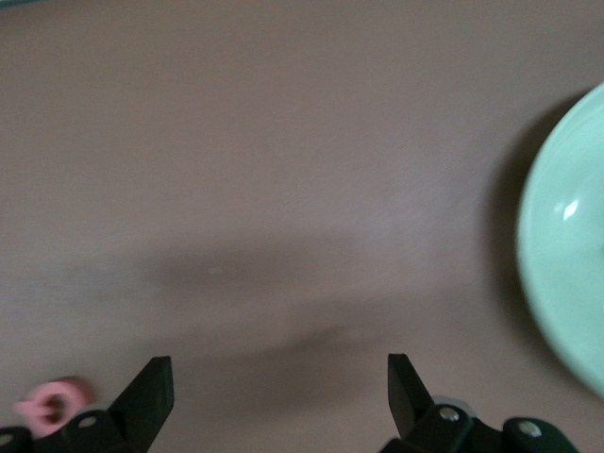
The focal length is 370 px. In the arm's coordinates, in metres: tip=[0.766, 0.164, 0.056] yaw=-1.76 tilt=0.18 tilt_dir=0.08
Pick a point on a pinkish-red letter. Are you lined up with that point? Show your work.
Pinkish-red letter: at (55, 404)
Spot straight below the gripper: (290, 331)
Error right in the image ≈ -0.147 m
Error up in the image ≈ -0.044 m
Image right, in the arm's axes = (cos(yaw), sin(yaw)) = (cos(-1.76), sin(-1.76)) = (-0.188, -0.982)
Image up, in the arm's axes = (-sin(yaw), cos(yaw)) = (0.982, -0.188)
Move = error right · image right + error up · image up = -0.147 · (-0.188, -0.982) + (-0.044) · (0.982, -0.188) = (-0.016, 0.153) m
Target = tip + move = (0.766, 0.164) + (-0.016, 0.153) = (0.750, 0.317) m
Length of the move = √((-0.016)² + 0.153²) = 0.154 m
Lined up (within 0.02 m)? 0.154 ≥ 0.02, so no
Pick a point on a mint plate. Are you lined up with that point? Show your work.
Mint plate: at (566, 246)
Spot straight below the gripper: (290, 331)
Error right in the image ≈ 0.165 m
Error up in the image ≈ 0.050 m
Image right, in the arm's axes = (cos(yaw), sin(yaw)) = (cos(-1.76), sin(-1.76)) = (-0.188, -0.982)
Image up, in the arm's axes = (-sin(yaw), cos(yaw)) = (0.982, -0.188)
Move = error right · image right + error up · image up = 0.165 · (-0.188, -0.982) + 0.050 · (0.982, -0.188) = (0.018, -0.171) m
Target = tip + move = (0.766, 0.164) + (0.018, -0.171) = (0.784, -0.007) m
Length of the move = √(0.018² + (-0.171)²) = 0.172 m
Lined up (within 0.02 m)? 0.172 ≥ 0.02, so no
